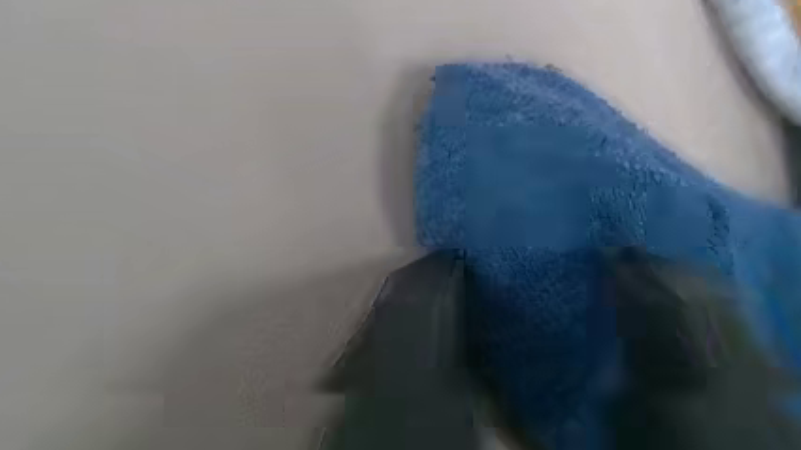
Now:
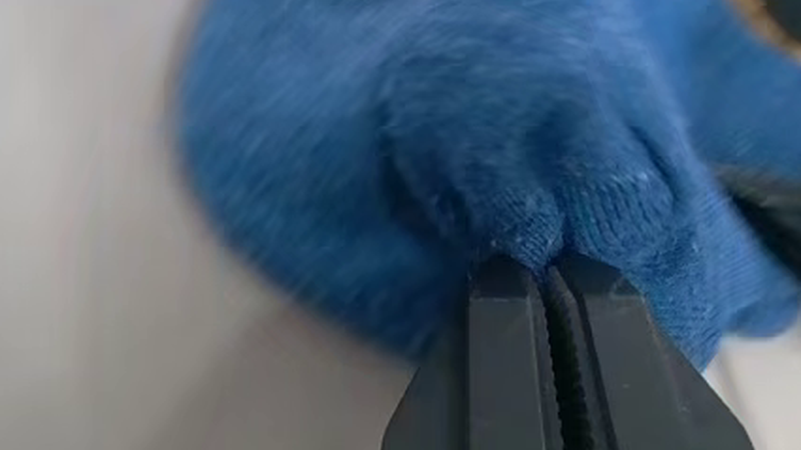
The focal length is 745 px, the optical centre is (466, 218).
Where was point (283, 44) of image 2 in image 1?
moved
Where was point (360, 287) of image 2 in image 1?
moved
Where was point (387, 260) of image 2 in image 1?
moved
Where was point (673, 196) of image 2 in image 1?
moved
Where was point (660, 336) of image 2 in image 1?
on the gripper
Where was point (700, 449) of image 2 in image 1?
on the gripper
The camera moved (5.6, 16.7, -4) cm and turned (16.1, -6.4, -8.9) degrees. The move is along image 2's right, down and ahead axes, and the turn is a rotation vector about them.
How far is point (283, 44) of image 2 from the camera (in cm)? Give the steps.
Match in image 1: it moved, so can't triangulate
Depth by eye ≈ 10.6 cm
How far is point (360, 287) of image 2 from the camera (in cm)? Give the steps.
Match in image 1: it moved, so can't triangulate
Depth by eye ≈ 9.7 cm
